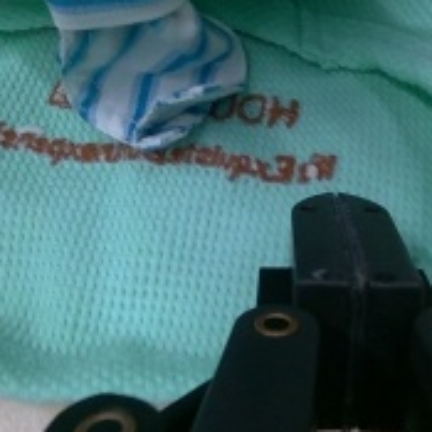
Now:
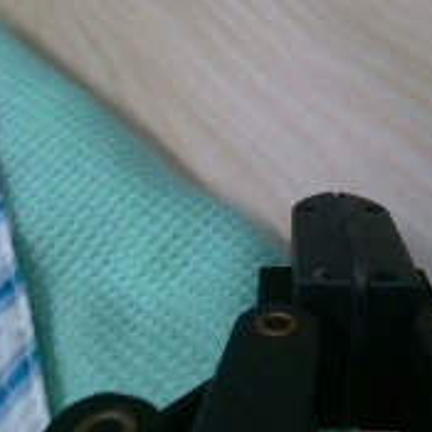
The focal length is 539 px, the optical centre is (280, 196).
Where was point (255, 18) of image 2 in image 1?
out of view
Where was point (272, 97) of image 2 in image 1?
out of view
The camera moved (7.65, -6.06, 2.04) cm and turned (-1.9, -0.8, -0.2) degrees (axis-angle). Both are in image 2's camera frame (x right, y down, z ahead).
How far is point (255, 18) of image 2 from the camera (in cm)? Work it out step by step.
Same point in image 1: out of view, so can't triangulate
Depth by eye ≈ 14.9 cm
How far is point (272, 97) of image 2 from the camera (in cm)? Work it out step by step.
Same point in image 1: out of view, so can't triangulate
Depth by eye ≈ 13.9 cm
